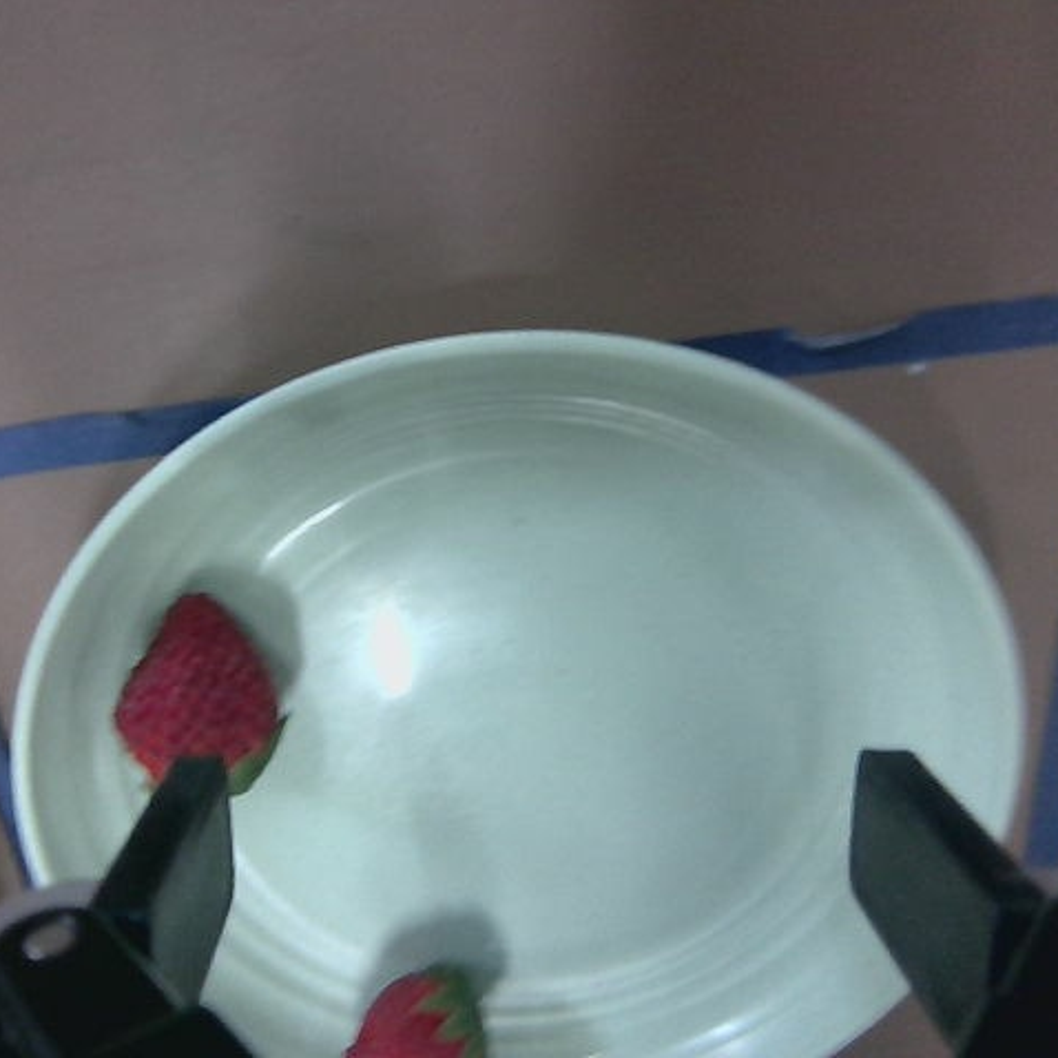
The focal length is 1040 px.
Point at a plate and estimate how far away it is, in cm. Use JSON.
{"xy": [592, 598], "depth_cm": 20.5}
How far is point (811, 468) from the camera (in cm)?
18.1
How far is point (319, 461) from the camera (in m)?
0.18
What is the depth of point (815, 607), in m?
0.20
